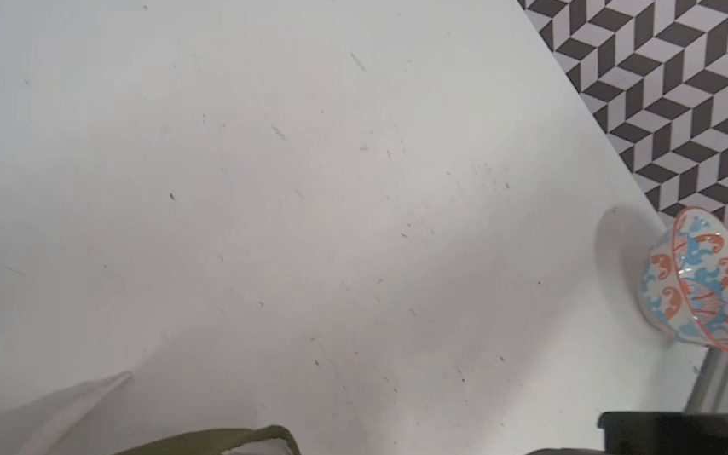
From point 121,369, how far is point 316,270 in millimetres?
131

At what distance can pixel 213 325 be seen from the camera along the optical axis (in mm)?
299

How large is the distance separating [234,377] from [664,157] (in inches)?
20.10

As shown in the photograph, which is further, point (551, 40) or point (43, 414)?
point (551, 40)

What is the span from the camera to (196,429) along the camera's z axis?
0.890 ft

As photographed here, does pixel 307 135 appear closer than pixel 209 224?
No

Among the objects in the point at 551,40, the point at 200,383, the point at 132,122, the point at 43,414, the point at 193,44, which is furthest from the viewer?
the point at 551,40

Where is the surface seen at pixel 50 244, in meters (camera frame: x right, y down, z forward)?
(-0.155, 0.008, 0.266)

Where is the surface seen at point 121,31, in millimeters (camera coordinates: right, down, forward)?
(-142, -105, 337)

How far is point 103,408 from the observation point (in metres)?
0.250

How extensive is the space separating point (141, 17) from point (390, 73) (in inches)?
7.32

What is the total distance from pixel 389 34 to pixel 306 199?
17.1 centimetres

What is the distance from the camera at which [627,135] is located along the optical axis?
2.086ft

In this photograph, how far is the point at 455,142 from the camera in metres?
0.467

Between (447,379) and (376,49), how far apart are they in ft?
0.771

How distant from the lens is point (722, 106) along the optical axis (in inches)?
23.49

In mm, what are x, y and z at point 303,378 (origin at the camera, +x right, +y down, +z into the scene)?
(-34, 82, 317)

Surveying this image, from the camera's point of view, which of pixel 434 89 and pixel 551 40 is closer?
pixel 434 89

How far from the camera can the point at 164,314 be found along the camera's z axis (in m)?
0.286

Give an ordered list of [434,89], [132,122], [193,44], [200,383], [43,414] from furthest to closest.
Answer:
[434,89]
[193,44]
[132,122]
[200,383]
[43,414]

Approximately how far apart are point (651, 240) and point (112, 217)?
19.11 inches

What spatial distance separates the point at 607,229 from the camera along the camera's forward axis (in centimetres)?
54.4

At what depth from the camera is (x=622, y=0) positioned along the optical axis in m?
0.589
